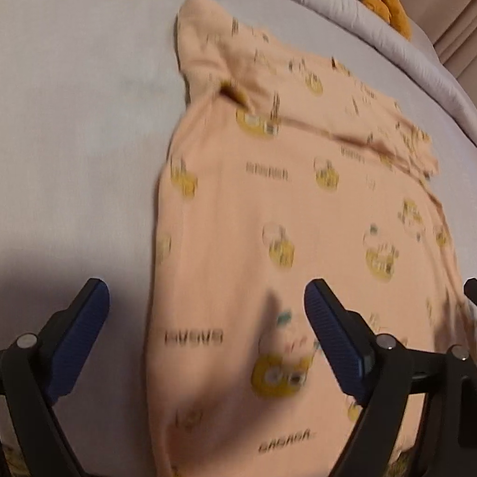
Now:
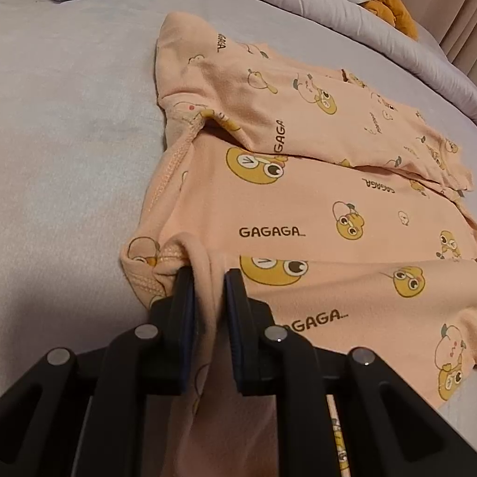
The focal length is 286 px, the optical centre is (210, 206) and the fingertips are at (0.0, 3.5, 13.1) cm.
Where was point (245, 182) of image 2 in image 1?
[248, 135]
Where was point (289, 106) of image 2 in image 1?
[284, 84]
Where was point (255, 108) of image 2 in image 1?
[258, 83]
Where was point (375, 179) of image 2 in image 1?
[349, 148]
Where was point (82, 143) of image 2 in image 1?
[119, 94]
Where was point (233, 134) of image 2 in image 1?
[240, 100]
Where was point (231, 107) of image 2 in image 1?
[239, 80]
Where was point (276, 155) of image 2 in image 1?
[272, 119]
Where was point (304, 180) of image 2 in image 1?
[293, 140]
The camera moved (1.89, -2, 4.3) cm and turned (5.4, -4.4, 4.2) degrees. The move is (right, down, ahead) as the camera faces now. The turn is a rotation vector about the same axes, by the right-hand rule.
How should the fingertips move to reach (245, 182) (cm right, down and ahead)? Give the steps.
In image 1: (248, 135)
Lens distortion: too large to triangulate
Estimated depth: about 14.5 cm
Right of the camera = (x - centre x) * depth / focal length = (245 - 210) * 14.5 / 286 = 1.8 cm
Down from the camera = (y - centre y) * depth / focal length = (182 - 206) * 14.5 / 286 = -1.2 cm
From the fingertips = (right, down, depth) - fingertips = (1.8, -1.2, 14.5) - (0.0, 3.5, 13.1) = (1.8, -4.7, 1.4) cm
Between the fingers? no
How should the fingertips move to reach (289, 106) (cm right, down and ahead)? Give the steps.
In image 1: (284, 84)
Lens distortion: too large to triangulate
Estimated depth: about 18.0 cm
Right of the camera: about 5.3 cm
Down from the camera: about -6.7 cm
From the fingertips = (right, down, depth) - fingertips = (5.3, -6.7, 18.0) - (0.0, 3.5, 13.1) = (5.3, -10.2, 4.9) cm
Between the fingers? no
